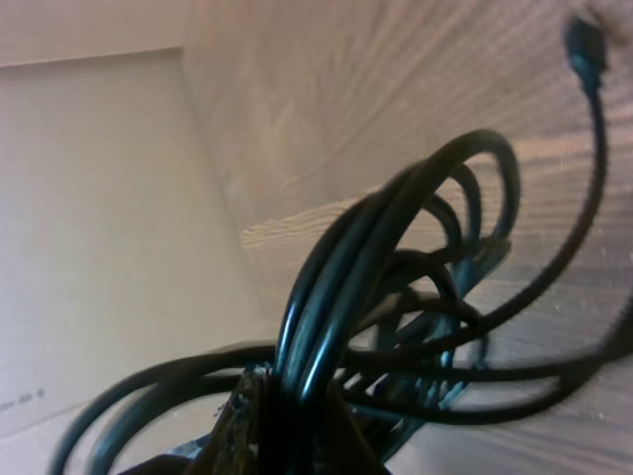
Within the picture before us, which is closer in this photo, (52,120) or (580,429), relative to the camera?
(580,429)

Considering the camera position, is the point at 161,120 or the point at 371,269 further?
the point at 161,120

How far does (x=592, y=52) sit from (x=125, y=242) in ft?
2.684

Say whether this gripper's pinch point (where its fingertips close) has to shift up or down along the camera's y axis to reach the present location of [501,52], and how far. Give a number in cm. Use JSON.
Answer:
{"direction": "up", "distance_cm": 13.2}

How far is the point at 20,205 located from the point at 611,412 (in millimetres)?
894

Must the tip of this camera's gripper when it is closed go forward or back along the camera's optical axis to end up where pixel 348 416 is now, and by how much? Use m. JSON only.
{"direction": "back", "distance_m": 0.023}

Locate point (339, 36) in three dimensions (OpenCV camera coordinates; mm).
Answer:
(19, -165, 351)

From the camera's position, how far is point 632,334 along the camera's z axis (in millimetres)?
213

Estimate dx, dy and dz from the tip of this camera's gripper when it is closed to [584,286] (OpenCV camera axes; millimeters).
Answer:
(144, -8, 133)

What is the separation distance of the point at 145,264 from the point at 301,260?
41.1cm

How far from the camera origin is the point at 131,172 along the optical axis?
0.836 meters

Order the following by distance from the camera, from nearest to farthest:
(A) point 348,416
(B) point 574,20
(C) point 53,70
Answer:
(A) point 348,416, (B) point 574,20, (C) point 53,70

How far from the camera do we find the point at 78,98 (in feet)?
2.608

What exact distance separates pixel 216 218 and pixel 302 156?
0.465 meters

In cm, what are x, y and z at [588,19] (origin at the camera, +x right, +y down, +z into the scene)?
(11.8, -9.5, 18.7)

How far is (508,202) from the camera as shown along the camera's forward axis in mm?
248

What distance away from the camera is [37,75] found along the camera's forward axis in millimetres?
768

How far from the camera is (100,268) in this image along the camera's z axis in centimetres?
81.5

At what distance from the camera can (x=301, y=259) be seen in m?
0.588

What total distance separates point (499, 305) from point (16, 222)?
825 mm

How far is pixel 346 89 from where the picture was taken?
14.43 inches

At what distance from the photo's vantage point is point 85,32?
669mm

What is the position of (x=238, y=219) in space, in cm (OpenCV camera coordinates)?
(-15.4, -3.5, 83.4)

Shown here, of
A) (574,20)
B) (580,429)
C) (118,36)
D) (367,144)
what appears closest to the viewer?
(574,20)

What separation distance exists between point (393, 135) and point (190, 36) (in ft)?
1.896

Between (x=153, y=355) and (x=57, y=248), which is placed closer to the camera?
(x=57, y=248)

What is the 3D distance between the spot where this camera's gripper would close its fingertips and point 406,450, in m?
0.443
